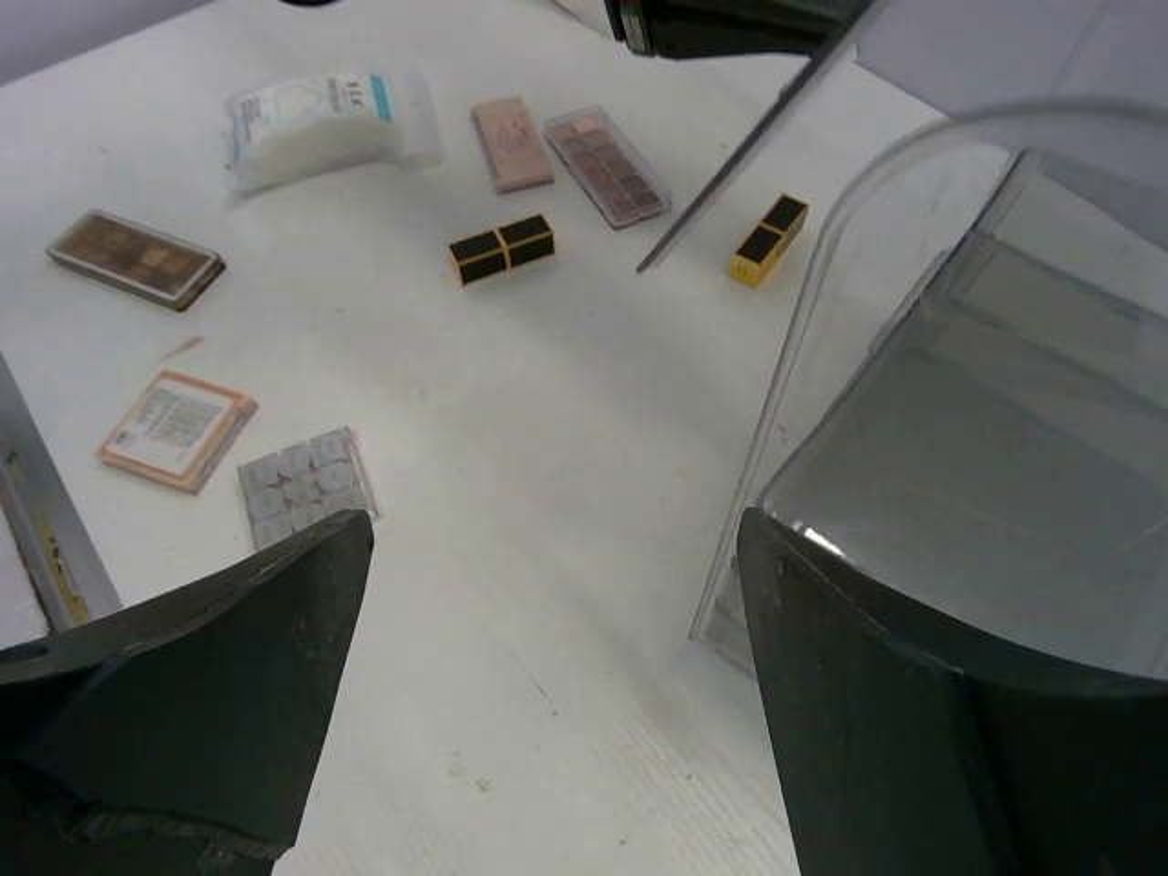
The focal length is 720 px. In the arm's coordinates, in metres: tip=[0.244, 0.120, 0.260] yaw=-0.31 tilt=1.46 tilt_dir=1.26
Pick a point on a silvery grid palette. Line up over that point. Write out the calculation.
Silvery grid palette: pixel (307, 490)
Going straight down, the gripper lands at: (578, 746)
Gap right in the image ≈ -0.163 m
Gap up in the image ≈ 0.141 m
Image right, in the arm's axes = (cos(yaw), sin(yaw)) = (cos(-0.31), sin(-0.31)) = (0.952, -0.305)
Image up, in the arm's axes = (-sin(yaw), cos(yaw)) = (0.305, 0.952)
Move = gap right · image right + gap up · image up = -0.163 · (0.952, -0.305) + 0.141 · (0.305, 0.952) = (-0.112, 0.184) m
New position = tip + move = (0.244, 0.120) + (-0.112, 0.184) = (0.132, 0.304) m
Length of the move = √((-0.112)² + 0.184²) = 0.215 m
Lined up already (within 0.02 m)? 0.215 ≥ 0.02, so no
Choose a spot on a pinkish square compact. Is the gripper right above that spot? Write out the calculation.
Pinkish square compact: pixel (176, 429)
Going straight down, the gripper lands at: (578, 746)
Gap right in the image ≈ -0.254 m
Gap up in the image ≈ 0.182 m
Image right, in the arm's axes = (cos(yaw), sin(yaw)) = (cos(-0.31), sin(-0.31)) = (0.952, -0.305)
Image up, in the arm's axes = (-sin(yaw), cos(yaw)) = (0.305, 0.952)
Move = gap right · image right + gap up · image up = -0.254 · (0.952, -0.305) + 0.182 · (0.305, 0.952) = (-0.186, 0.251) m
New position = tip + move = (0.244, 0.120) + (-0.186, 0.251) = (0.058, 0.371) m
Length of the move = √((-0.186)² + 0.251²) = 0.312 m
Lined up (within 0.02 m)? 0.312 ≥ 0.02, so no
